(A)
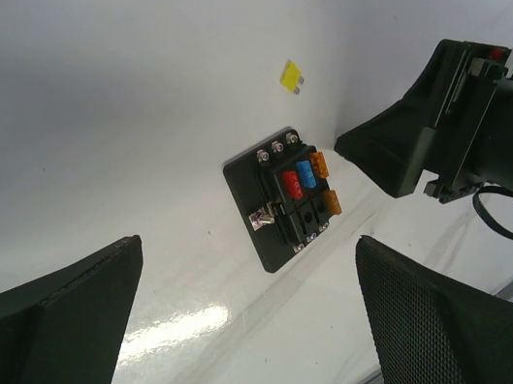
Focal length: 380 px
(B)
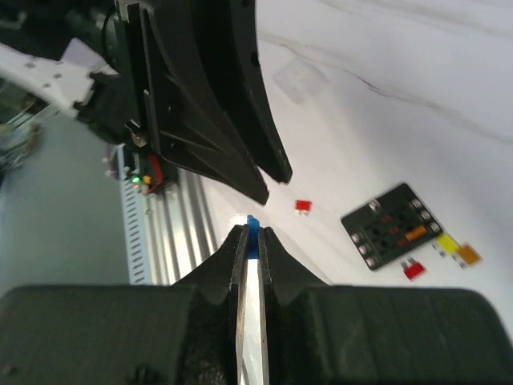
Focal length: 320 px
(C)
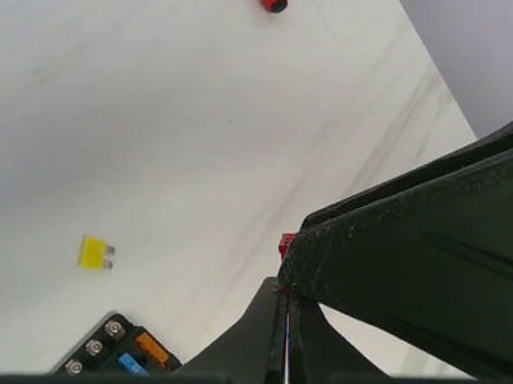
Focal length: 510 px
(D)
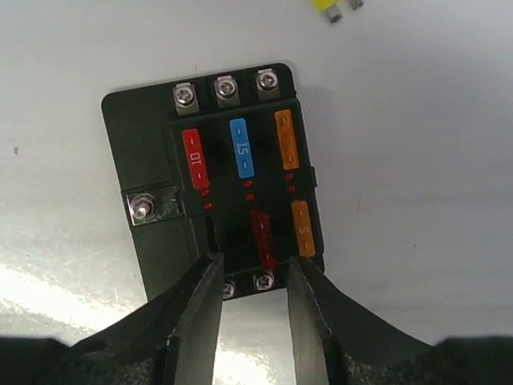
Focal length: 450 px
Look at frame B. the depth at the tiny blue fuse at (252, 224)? 14.3 cm
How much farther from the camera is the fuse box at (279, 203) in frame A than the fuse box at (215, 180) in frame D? 10.6 cm
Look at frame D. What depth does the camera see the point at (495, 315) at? 19.3 cm
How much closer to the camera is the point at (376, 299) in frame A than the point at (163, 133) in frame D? 4.0 cm
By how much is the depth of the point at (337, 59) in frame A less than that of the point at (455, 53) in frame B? 6.9 cm
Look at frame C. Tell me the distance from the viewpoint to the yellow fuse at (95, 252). 31.3 cm
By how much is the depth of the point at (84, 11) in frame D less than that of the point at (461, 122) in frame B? 19.3 cm
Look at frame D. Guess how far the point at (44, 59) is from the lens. 16.2 cm
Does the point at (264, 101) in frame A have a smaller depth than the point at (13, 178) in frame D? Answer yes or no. no
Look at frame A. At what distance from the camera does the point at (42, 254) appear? 18.6 cm
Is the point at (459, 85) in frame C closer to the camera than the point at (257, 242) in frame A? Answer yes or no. no
